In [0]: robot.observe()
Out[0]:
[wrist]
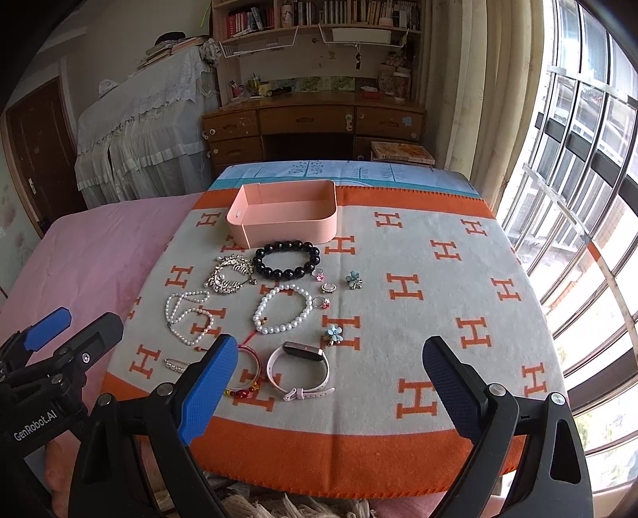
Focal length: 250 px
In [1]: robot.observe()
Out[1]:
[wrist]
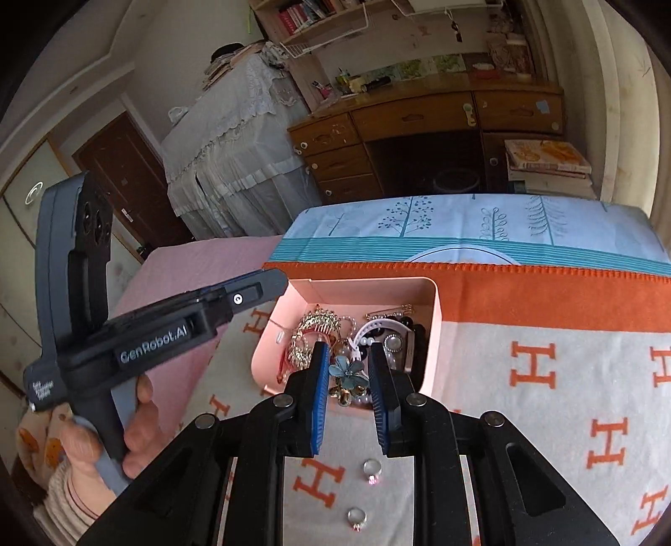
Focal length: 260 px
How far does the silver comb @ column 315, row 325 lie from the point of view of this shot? About 0.295 m.
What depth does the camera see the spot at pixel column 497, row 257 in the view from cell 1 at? About 0.266 m.
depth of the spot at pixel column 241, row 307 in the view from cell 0 About 0.311 m.
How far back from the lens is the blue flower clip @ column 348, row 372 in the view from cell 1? About 0.210 m.
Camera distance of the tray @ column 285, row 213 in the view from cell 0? About 0.440 m.
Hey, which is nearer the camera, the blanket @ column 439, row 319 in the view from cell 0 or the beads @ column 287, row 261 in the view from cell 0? The blanket.
